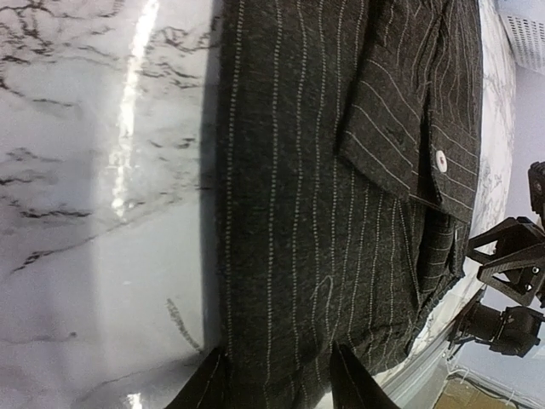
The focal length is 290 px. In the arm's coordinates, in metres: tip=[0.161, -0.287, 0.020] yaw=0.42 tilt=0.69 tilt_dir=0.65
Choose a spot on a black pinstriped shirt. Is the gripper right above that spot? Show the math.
Black pinstriped shirt: pixel (345, 217)
Going straight down, the gripper lands at: (270, 351)
Error right in the picture: about 0.038 m
Error up in the picture: about 0.043 m
Picture right, in the arm's axes = (cos(yaw), sin(yaw)) = (cos(0.42), sin(0.42)) = (0.913, 0.408)
Picture up, in the arm's axes = (-sin(yaw), cos(yaw)) = (-0.408, 0.913)
Move = error right * picture right + error up * picture up = 0.038 * (0.913, 0.408) + 0.043 * (-0.408, 0.913) = (0.017, 0.055) m
Target = tip + move = (0.161, -0.287) + (0.017, 0.055) = (0.178, -0.232) m
Length of the move = sqrt(0.017^2 + 0.055^2) = 0.058 m
Lined up (within 0.02 m)? 0.058 >= 0.02, so no
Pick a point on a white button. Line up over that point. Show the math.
White button: pixel (439, 155)
Going straight down, the gripper lands at: (270, 351)
Error right in the picture: about 0.101 m
Error up in the picture: about 0.066 m
Picture right, in the arm's axes = (cos(yaw), sin(yaw)) = (cos(0.42), sin(0.42)) = (0.913, 0.408)
Picture up, in the arm's axes = (-sin(yaw), cos(yaw)) = (-0.408, 0.913)
Move = error right * picture right + error up * picture up = 0.101 * (0.913, 0.408) + 0.066 * (-0.408, 0.913) = (0.065, 0.101) m
Target = tip + move = (0.161, -0.287) + (0.065, 0.101) = (0.226, -0.186) m
Length of the move = sqrt(0.065^2 + 0.101^2) = 0.120 m
Lined up already (within 0.02 m)? 0.120 >= 0.02, so no
